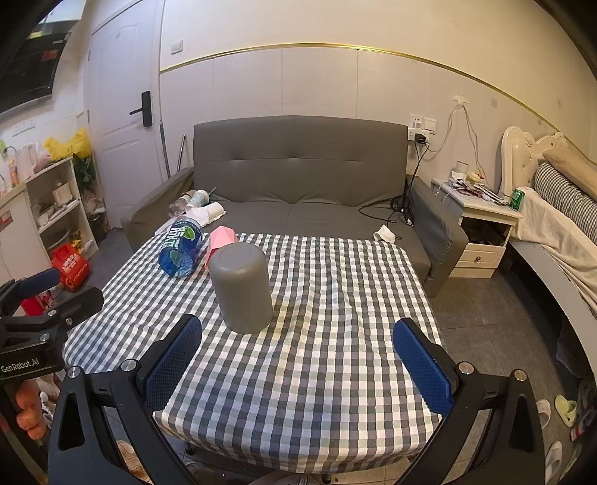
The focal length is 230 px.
The spot at pixel (x=378, y=424) has a depth from the camera of eighteen centimetres.
Comparing how far the spot at pixel (x=313, y=437) and the spot at pixel (x=467, y=101) are from the camera, the nearer is the spot at pixel (x=313, y=437).
Measured in 3D, the distance from the spot at pixel (x=467, y=101) to the spot at pixel (x=313, y=437) is one hundred fifty-eight centimetres.
The depth of the spot at pixel (x=147, y=215) is eighty-eight centimetres.
Of the spot at pixel (x=418, y=70) and the spot at pixel (x=154, y=145), the one nearer the lens is the spot at pixel (x=418, y=70).
Taking depth into account, the spot at pixel (x=378, y=424) and the spot at pixel (x=154, y=145) are one hundred seventy-three centimetres apart.
From the look of it, the spot at pixel (x=159, y=190) is ninety-eight centimetres from the camera.
